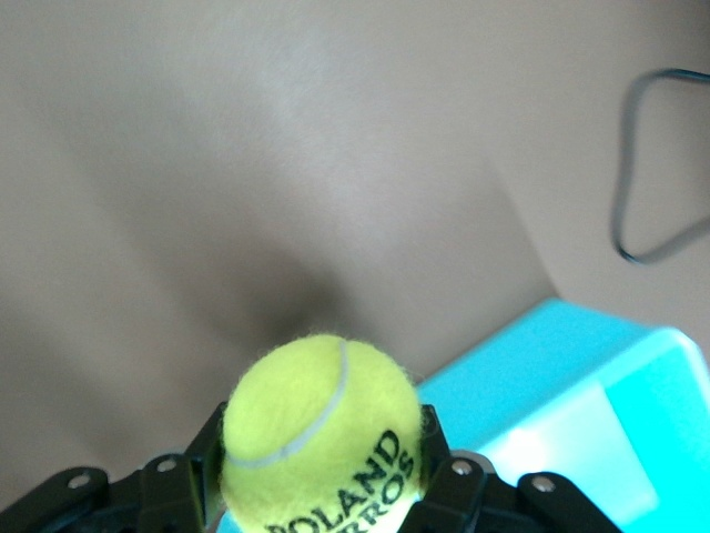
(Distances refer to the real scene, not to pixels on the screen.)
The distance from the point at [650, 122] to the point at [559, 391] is 20.3 cm.
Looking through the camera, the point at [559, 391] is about 22.4 cm away.
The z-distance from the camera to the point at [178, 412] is 28.6 cm.
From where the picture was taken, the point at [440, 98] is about 26.8 cm away.
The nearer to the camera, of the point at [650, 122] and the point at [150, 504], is the point at [150, 504].
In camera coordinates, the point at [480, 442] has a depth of 22.3 cm.
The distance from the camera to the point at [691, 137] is 30.1 cm.
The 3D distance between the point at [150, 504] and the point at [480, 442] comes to 17.3 cm.
